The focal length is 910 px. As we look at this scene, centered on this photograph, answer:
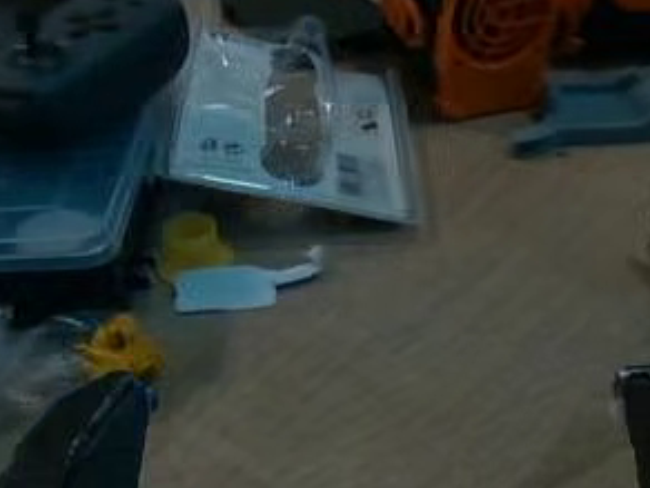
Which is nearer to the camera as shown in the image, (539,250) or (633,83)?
(539,250)

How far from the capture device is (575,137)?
0.42 meters

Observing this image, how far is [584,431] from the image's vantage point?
0.913ft

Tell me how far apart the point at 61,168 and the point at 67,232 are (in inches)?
1.49

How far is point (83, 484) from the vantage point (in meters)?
0.08

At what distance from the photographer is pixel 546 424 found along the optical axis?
281 mm

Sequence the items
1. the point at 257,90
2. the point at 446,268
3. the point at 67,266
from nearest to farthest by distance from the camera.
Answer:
the point at 67,266, the point at 446,268, the point at 257,90

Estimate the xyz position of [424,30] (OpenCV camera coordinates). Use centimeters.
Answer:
(4.6, -9.9, 42.9)

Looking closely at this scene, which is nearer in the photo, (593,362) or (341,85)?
(593,362)

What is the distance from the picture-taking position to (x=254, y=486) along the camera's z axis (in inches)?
10.45

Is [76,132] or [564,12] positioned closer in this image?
[76,132]

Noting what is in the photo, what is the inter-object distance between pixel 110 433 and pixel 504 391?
8.54 inches

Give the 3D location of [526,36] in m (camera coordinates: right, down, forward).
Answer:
(0.094, -0.096, 0.427)

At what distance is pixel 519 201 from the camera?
38.6cm

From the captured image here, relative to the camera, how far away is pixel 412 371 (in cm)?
30.4

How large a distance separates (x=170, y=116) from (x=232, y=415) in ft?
0.47

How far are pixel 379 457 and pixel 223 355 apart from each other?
0.233ft

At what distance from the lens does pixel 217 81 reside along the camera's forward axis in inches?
16.12

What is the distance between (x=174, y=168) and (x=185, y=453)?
0.404 feet

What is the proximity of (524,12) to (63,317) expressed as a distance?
0.828 feet

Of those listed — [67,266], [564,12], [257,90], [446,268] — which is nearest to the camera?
[67,266]

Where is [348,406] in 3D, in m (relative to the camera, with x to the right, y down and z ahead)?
(0.008, 0.052, 0.291)

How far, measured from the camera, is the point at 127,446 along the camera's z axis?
0.10 meters
